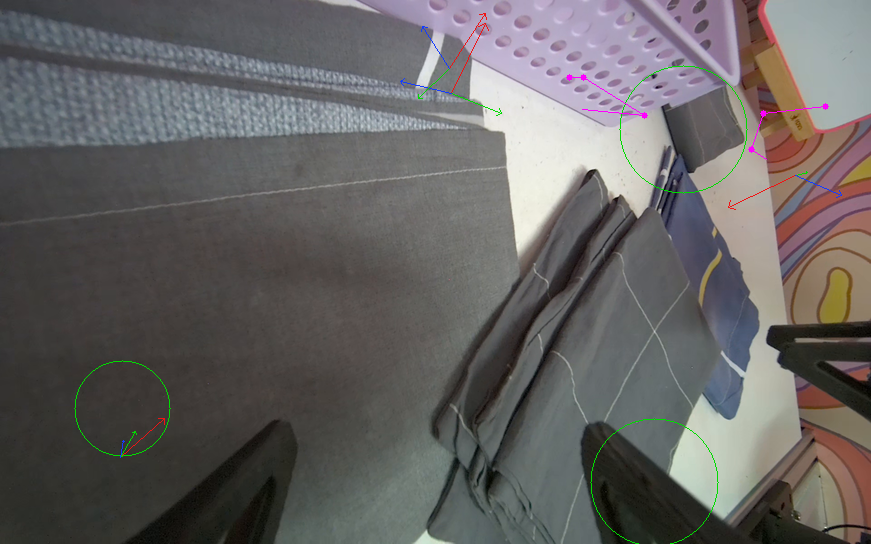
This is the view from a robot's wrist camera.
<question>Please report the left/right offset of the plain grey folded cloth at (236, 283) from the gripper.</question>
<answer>Left by 7.6 cm.</answer>
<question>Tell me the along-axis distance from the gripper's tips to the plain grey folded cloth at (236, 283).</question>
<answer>About 3.9 cm.</answer>
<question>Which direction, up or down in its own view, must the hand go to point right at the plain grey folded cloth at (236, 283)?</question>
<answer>Up.</answer>
